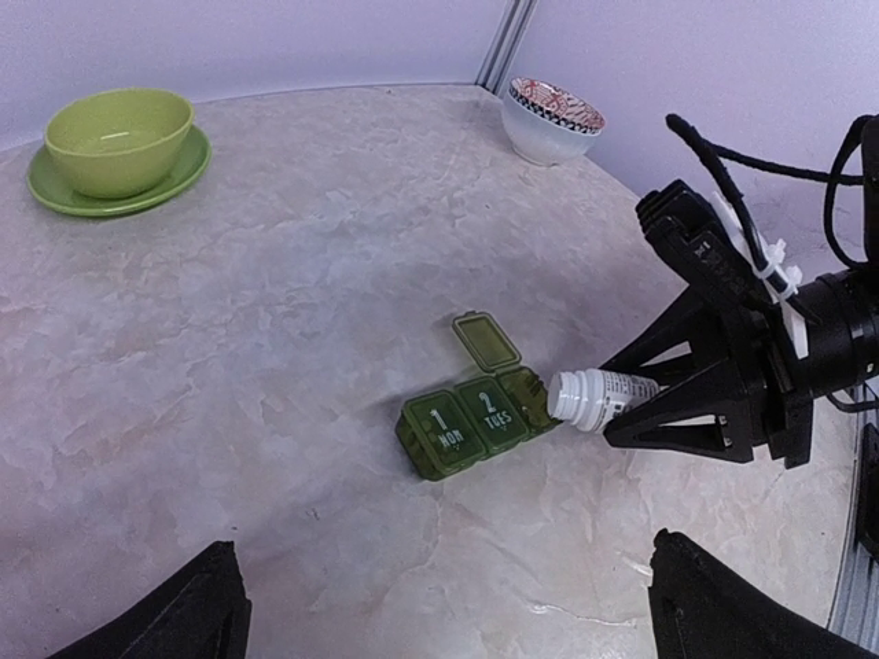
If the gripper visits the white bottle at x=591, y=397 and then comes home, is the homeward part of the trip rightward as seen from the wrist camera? no
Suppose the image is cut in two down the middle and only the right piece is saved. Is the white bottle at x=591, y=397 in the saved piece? yes
